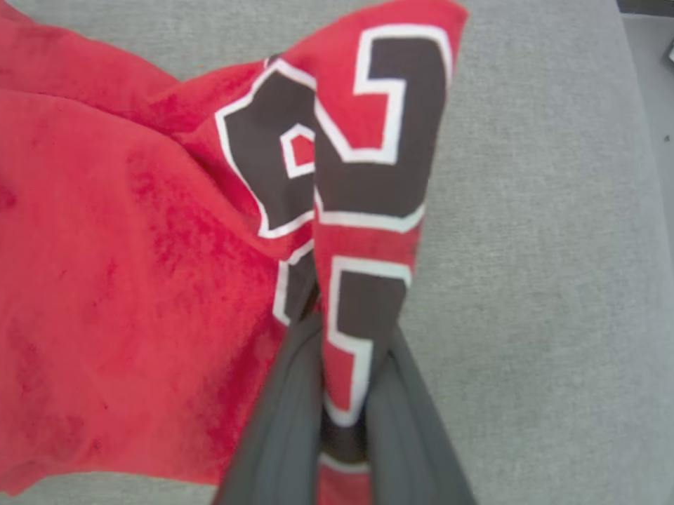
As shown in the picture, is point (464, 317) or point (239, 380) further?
point (464, 317)

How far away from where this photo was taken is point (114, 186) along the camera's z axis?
130mm

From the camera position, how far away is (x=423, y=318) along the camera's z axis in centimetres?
15.7

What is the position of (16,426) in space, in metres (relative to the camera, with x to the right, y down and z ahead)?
(-0.121, 0.066, 0.124)

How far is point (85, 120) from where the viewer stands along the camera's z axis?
130mm

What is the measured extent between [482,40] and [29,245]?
22.8cm

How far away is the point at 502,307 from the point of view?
6.34 inches

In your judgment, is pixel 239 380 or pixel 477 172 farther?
pixel 477 172

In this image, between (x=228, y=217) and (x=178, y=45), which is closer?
(x=228, y=217)

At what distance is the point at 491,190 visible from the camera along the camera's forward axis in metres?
0.17

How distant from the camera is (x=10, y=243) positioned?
131mm

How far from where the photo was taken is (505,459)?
0.519ft

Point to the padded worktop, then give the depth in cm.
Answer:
[521,211], 16.5 cm

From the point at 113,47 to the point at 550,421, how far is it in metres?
0.26

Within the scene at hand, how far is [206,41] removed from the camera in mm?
157

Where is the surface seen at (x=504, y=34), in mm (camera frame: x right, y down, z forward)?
(88, -115, 177)

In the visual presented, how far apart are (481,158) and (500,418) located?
12.4 cm

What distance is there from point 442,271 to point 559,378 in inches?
3.04
